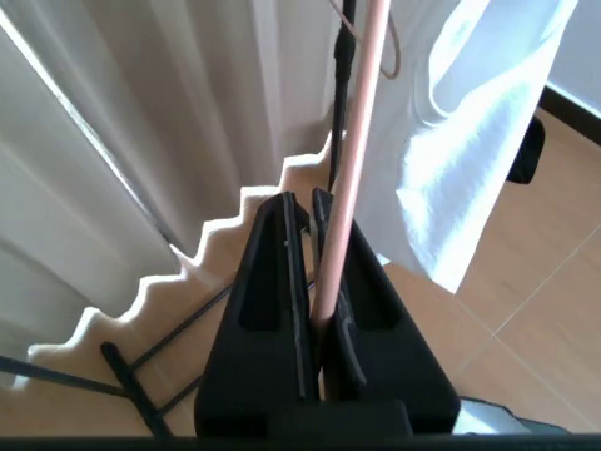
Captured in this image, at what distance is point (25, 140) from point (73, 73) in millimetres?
150

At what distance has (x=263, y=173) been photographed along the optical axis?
1341 millimetres

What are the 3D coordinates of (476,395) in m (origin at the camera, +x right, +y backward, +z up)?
(0.493, -1.180, -0.478)

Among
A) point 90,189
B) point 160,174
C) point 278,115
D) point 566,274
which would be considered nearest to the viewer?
point 90,189

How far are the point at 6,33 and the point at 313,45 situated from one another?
71.9 cm

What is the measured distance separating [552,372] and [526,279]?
0.28 meters

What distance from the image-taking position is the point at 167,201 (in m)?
1.05

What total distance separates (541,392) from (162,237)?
1147mm

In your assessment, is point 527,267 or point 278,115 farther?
point 527,267

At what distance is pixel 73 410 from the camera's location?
1157mm

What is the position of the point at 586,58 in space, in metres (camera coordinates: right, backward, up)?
(0.947, -1.414, 0.556)

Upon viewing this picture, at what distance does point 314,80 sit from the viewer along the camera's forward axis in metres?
1.17

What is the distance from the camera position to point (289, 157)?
4.827 feet

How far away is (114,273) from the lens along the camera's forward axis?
1113 mm

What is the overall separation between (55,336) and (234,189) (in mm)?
687

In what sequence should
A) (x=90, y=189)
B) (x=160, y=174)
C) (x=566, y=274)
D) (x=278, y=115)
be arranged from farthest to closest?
1. (x=566, y=274)
2. (x=278, y=115)
3. (x=160, y=174)
4. (x=90, y=189)

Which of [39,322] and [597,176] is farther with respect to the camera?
[597,176]

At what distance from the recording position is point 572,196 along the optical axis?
144.9cm

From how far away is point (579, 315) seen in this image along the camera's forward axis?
1.27 m

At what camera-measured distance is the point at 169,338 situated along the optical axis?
124.0 cm

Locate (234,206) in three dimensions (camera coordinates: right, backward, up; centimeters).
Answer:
(-21.8, -134.2, 6.5)

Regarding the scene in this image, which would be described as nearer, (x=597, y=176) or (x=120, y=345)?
(x=120, y=345)

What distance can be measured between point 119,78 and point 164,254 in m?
0.60
